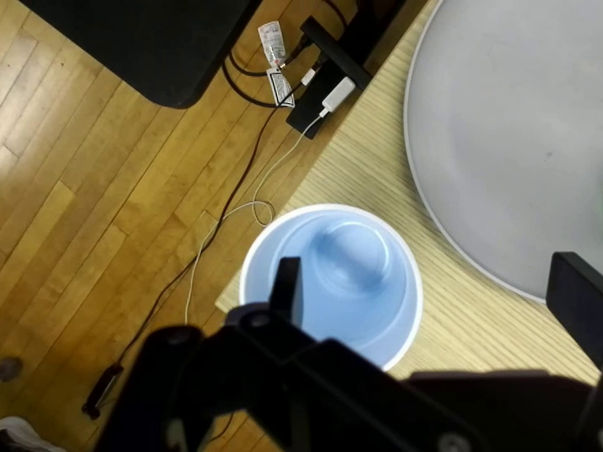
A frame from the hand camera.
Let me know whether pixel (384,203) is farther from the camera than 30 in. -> No.
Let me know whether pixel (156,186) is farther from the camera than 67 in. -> No.
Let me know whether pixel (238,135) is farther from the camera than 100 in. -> No.
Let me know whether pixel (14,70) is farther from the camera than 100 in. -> No.
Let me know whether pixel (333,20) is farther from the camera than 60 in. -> No.
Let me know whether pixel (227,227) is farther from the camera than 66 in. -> No.
